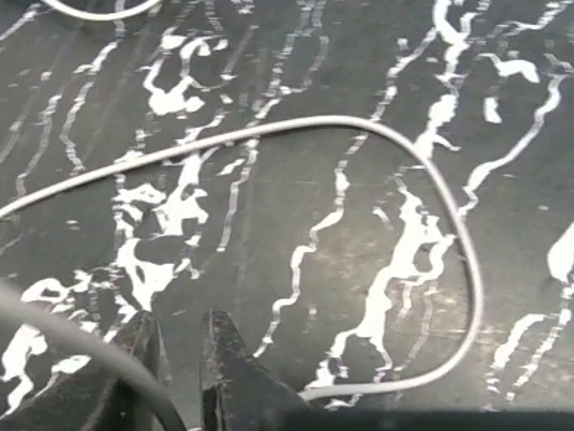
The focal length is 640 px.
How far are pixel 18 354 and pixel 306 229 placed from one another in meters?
0.147

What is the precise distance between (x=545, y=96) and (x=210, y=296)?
0.164 meters

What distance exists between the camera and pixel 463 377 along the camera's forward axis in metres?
0.261

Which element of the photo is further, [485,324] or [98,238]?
[98,238]

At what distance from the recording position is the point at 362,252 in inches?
10.82

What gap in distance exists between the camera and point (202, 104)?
295 millimetres

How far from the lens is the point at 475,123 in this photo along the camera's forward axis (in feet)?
0.917

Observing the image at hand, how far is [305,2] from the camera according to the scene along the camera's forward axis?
299 millimetres

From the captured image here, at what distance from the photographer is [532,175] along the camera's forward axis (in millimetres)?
273

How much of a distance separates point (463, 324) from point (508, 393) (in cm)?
3.1

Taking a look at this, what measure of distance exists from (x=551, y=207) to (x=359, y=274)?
8.1cm

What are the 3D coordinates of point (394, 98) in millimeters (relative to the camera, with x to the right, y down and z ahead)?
(46, -50, 286)

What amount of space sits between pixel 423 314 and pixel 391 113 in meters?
0.087

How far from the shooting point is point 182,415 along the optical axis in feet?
0.885

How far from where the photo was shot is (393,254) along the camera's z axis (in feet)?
0.896

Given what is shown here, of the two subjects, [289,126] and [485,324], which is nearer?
[485,324]

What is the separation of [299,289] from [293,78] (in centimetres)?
9.5

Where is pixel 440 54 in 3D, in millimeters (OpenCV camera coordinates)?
(65, -69, 287)

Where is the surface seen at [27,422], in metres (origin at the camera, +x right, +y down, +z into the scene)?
(-0.033, 0.026, 0.076)

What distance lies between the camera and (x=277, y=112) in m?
0.291

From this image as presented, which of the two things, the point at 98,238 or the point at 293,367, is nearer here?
the point at 293,367
